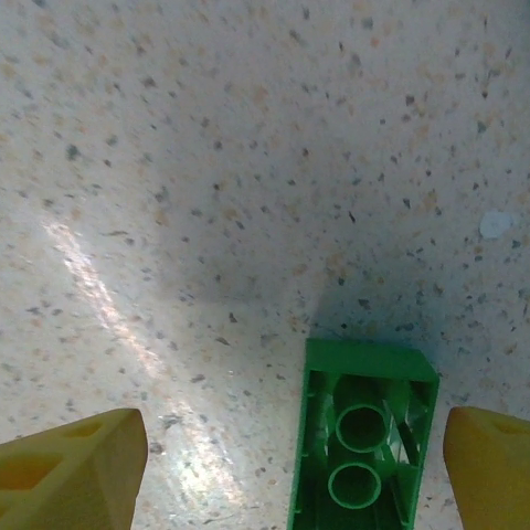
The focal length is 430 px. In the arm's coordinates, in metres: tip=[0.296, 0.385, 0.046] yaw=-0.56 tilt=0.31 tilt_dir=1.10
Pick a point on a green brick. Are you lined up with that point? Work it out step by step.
Green brick: at (363, 443)
Going straight down, the gripper lands at: (295, 399)
Offset right in the picture ≈ 0.017 m
Offset up in the picture ≈ -0.010 m
Picture right, in the arm's axes = (cos(yaw), sin(yaw)) = (cos(-0.56), sin(-0.56)) = (0.847, -0.531)
Picture up, in the arm's axes = (-sin(yaw), cos(yaw)) = (0.531, 0.847)
Move = offset right × picture right + offset up × picture up = 0.017 × (0.847, -0.531) + (-0.010) × (0.531, 0.847) = (0.009, -0.017) m
New position = tip + move = (0.296, 0.385) + (0.009, -0.017) = (0.305, 0.368) m
Distance to move = √(0.009² + (-0.017)²) = 0.019 m
Lined up (within 0.02 m)? 0.019 < 0.02, so yes
